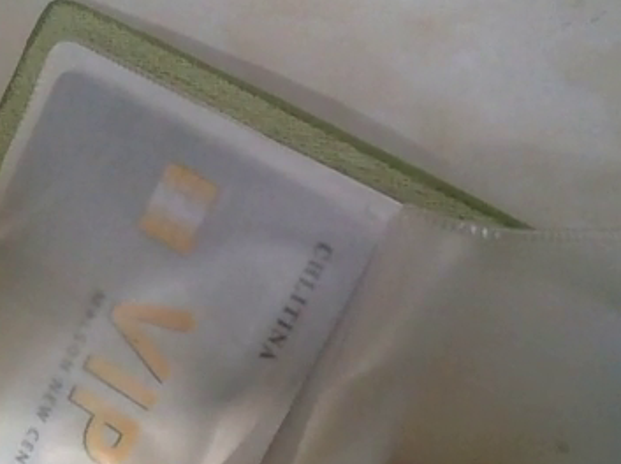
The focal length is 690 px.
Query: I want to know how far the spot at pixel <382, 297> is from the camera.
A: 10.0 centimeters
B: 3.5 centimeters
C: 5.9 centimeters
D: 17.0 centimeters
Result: A
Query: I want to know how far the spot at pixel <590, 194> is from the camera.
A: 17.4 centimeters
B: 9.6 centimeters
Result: B
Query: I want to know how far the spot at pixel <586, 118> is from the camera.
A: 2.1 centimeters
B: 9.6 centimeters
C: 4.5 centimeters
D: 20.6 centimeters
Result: B
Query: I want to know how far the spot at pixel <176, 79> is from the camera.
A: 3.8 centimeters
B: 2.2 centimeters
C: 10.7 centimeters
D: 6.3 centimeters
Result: C
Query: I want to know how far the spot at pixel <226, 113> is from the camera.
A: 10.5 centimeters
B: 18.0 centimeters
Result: A
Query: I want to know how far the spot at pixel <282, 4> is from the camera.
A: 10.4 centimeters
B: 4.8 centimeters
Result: A
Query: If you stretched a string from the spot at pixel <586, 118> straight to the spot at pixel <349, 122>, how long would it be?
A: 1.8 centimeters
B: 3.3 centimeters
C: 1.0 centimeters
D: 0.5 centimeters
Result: B
